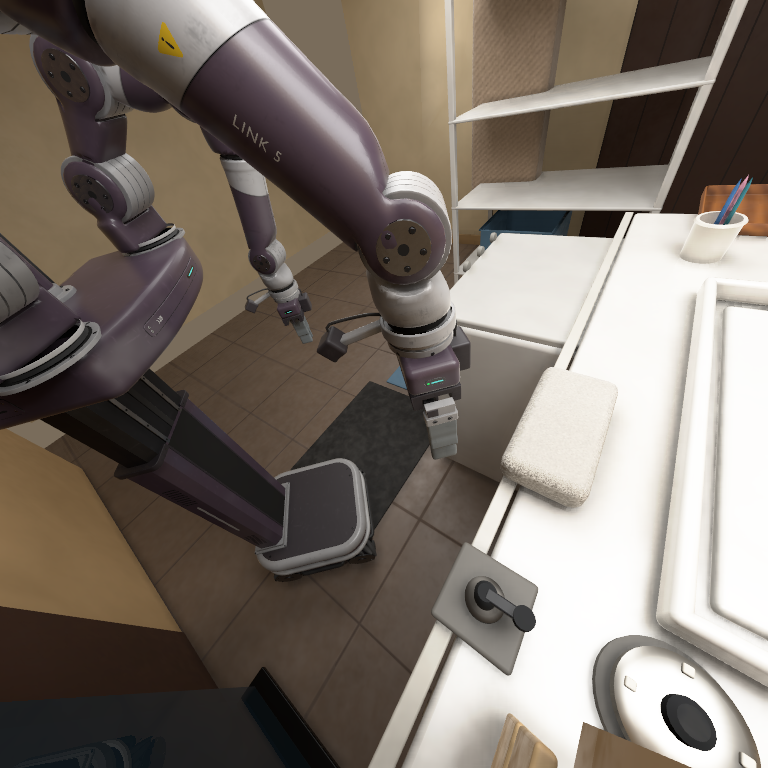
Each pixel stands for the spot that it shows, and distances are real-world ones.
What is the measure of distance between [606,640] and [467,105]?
329.8 centimetres

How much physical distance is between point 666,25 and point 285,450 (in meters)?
3.224

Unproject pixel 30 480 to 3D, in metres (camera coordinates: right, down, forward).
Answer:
(-1.642, 0.448, 1.396)

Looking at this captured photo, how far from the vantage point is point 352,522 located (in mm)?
1162

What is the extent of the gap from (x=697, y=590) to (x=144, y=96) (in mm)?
1030

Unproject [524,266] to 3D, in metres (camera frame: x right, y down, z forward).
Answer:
(0.475, -0.397, 1.015)

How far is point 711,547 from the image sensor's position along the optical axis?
41.1 centimetres

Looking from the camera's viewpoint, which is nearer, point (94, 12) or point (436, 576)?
point (94, 12)

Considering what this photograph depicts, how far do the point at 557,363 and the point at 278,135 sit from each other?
695 mm

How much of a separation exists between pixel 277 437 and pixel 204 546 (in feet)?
2.116

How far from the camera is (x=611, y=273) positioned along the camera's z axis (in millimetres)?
879

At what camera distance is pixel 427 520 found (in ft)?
4.434

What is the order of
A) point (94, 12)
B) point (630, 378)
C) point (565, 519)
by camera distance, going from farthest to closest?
1. point (630, 378)
2. point (565, 519)
3. point (94, 12)

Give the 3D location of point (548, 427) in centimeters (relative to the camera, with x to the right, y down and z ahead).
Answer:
(28.1, 7.4, 51.4)

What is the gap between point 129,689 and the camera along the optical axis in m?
0.820

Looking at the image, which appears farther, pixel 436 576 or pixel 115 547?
pixel 115 547

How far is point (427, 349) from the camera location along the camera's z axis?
266 mm

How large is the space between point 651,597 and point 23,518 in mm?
1860

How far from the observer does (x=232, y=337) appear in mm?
2811

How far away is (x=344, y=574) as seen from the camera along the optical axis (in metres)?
1.269

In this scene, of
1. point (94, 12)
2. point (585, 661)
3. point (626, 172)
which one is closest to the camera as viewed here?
point (94, 12)

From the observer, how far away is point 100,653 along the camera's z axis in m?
0.851
